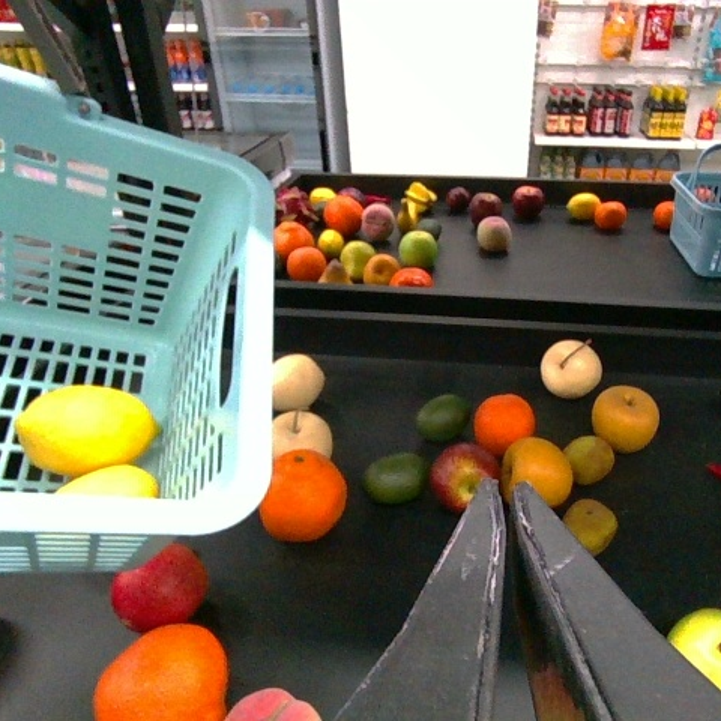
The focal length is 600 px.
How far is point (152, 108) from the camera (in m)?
0.858
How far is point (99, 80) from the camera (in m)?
0.809
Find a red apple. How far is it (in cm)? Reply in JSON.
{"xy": [461, 464], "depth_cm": 68.2}
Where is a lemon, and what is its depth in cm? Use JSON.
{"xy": [75, 428], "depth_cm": 43.3}
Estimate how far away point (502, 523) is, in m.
0.089
